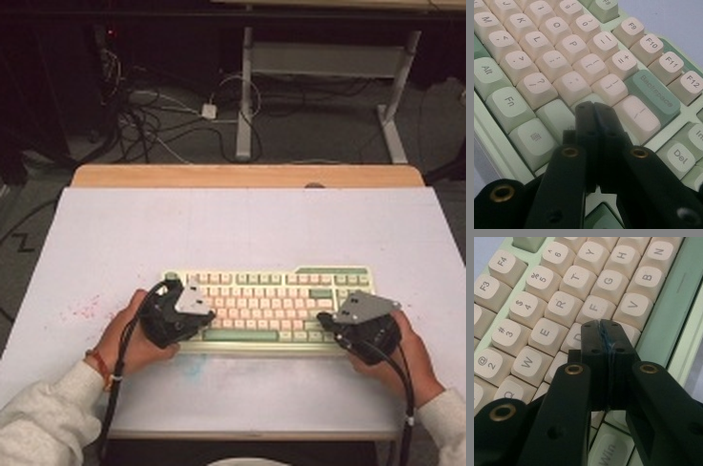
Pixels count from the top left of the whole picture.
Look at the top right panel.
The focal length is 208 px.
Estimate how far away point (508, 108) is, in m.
0.105
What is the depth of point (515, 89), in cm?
11.2
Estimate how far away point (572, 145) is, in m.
0.072
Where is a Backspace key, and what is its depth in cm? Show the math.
Position in the image: (653, 96)
Opposite edges: (633, 75), (674, 116)
Size in the image = sqrt((674 - 633)^2 + (116 - 75)^2) = 58 px
Physical size: about 3.5 cm
Depth = focal length * physical size / size in the image = 208 * 3.5 / 58 = 12.6 cm
